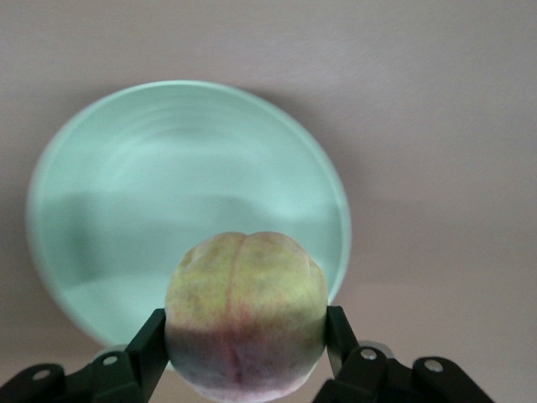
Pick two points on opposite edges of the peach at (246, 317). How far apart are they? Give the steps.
True size ≈ 6.8 cm
Opposite edges: (166, 317), (325, 317)
Size in pixels = 325 - 166 = 159 px
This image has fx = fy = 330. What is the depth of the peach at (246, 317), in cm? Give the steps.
Distance from the camera = focal length * true size / size in pixels = 330 * 6.8 / 159 = 14.1 cm
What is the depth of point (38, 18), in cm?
21.3
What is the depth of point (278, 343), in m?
0.13
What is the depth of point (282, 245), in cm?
15.3
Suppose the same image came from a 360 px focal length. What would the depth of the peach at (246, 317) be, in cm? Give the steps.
Distance from the camera = focal length * true size / size in pixels = 360 * 6.8 / 159 = 15.4 cm
